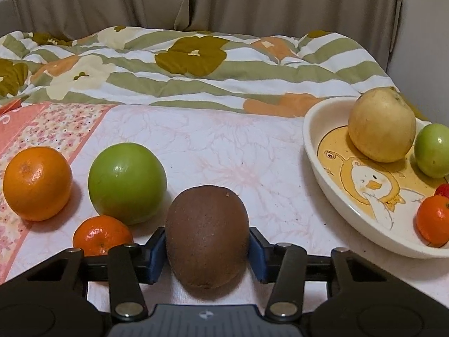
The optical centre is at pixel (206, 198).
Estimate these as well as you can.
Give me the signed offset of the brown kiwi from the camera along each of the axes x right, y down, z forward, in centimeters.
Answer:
(0.1, 2.8, 11.7)
